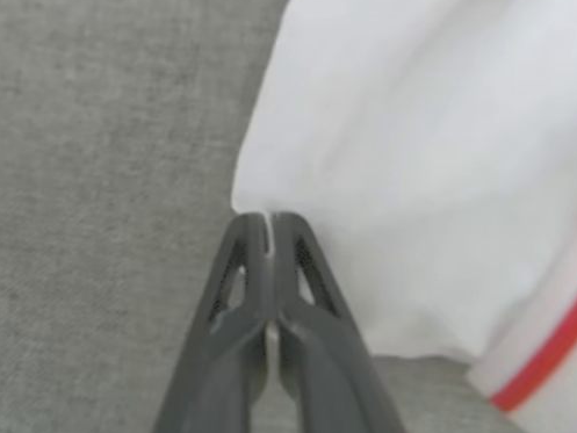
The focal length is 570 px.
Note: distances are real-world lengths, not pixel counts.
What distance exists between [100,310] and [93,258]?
0.039 ft

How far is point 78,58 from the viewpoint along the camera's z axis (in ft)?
0.41

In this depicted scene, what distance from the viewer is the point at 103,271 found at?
0.427ft

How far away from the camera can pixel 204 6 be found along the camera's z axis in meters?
0.12

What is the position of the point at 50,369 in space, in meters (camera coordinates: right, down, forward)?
(-0.055, 0.036, 0.136)

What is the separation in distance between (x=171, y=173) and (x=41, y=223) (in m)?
0.03

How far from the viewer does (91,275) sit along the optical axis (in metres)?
0.13

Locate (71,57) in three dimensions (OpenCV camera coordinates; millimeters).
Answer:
(-49, -36, 125)

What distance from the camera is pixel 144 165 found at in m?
0.13

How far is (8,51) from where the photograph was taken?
127 mm

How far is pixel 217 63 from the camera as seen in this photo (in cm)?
12.1

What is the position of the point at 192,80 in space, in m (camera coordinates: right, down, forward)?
(-0.021, -0.030, 0.122)

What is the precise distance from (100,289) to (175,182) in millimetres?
30

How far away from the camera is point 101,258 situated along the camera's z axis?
13.0 cm

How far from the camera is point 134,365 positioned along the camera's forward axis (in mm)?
133

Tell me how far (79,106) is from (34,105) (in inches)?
0.45
